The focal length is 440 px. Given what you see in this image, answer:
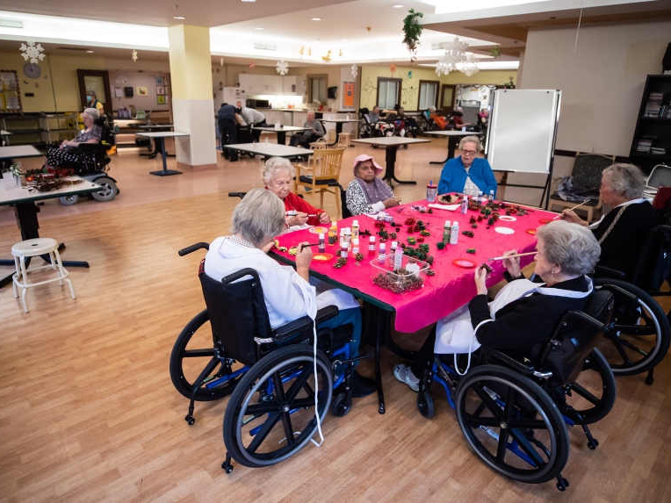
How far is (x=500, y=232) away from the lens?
118 inches

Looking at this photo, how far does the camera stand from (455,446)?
2.19m

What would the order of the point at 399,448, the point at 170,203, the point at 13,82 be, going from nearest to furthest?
the point at 399,448, the point at 170,203, the point at 13,82

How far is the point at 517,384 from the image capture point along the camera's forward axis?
1.79m

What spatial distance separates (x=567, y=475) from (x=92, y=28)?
477 inches

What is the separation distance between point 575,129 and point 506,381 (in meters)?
5.23

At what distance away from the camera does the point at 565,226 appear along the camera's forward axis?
1842mm

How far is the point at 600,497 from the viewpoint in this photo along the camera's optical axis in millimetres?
1942

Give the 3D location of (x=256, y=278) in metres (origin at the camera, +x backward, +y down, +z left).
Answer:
(-1.73, 0.11, 0.31)

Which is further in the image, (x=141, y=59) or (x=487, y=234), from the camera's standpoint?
(x=141, y=59)

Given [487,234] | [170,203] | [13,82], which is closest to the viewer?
[487,234]

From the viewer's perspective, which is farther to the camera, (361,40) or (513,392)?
(361,40)

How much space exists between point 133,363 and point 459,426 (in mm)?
1941

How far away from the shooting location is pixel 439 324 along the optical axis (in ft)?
7.54

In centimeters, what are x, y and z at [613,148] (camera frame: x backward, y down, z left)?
(-563, -128, -346)

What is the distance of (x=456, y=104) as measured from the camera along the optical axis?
1981 centimetres

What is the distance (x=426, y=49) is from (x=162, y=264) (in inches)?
416

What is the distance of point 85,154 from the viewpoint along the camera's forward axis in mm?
6537

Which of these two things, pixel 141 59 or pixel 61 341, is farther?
pixel 141 59

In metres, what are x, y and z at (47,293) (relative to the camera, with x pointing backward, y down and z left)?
(-3.66, 0.35, 2.40)

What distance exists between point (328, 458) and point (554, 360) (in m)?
1.09

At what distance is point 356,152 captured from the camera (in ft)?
41.0

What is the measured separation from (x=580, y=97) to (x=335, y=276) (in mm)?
5193
